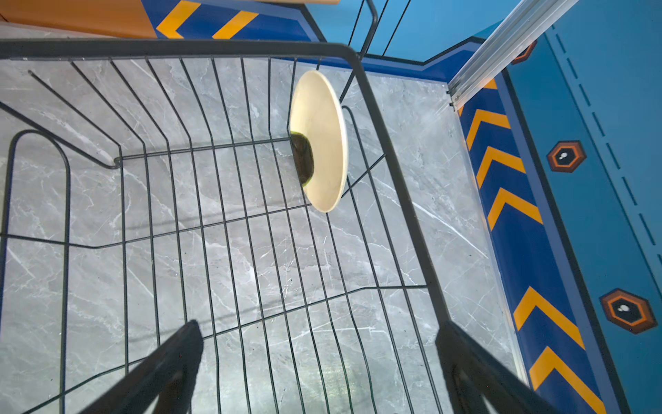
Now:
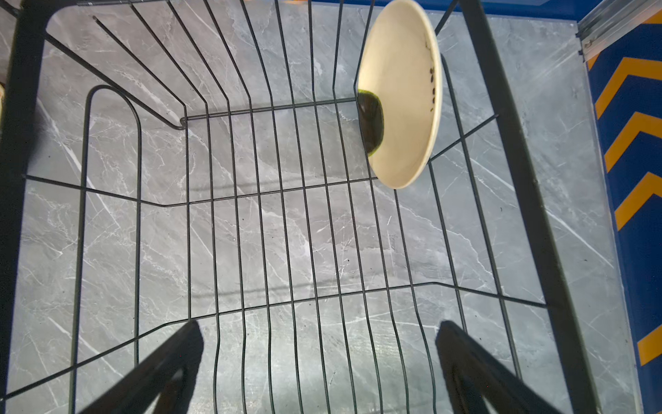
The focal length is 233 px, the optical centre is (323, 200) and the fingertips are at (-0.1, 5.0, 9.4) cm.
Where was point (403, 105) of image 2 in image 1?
[326, 144]
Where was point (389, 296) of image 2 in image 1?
[328, 307]
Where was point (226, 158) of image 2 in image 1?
[165, 195]
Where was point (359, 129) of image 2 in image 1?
[294, 164]
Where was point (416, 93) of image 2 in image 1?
[332, 137]
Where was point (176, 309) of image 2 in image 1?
[108, 358]
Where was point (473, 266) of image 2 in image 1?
[394, 270]
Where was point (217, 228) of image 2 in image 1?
[157, 265]
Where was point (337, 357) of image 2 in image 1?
[286, 374]
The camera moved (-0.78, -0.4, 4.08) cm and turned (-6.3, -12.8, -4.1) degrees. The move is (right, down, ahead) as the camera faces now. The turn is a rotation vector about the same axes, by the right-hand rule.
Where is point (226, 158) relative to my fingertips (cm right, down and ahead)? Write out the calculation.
In image 1: (165, 195)
Lens distortion: small
Corrected for the turn = (165, 195) rotated by (6.3, 12.8, 4.1) degrees = (232, 163)
Parallax in x = 232 - 226 = 6 px, too small to triangulate
Estimated depth ≈ 29.6 cm
Right of the camera ≈ -12.3 cm
Down from the camera ≈ -5.0 cm
Offset = (right, down, depth) - fingertips = (-12.3, -5.0, 29.6) - (-0.1, 5.0, 9.4) = (-12.2, -10.0, 20.2) cm
Between the fingers? no
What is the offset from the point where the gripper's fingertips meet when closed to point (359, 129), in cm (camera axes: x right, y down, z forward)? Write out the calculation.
In image 1: (294, 164)
Lens distortion: small
Corrected for the turn = (294, 164) rotated by (6.3, 12.8, 4.1) degrees = (350, 137)
Parallax in x = 350 - 359 = -9 px, too small to triangulate
Estimated depth ≈ 30.5 cm
Right of the camera ≈ 4.8 cm
Down from the camera ≈ -8.7 cm
Offset = (right, down, depth) - fingertips = (4.8, -8.7, 30.5) - (-0.1, 5.0, 9.4) = (4.9, -13.7, 21.1) cm
Between the fingers? no
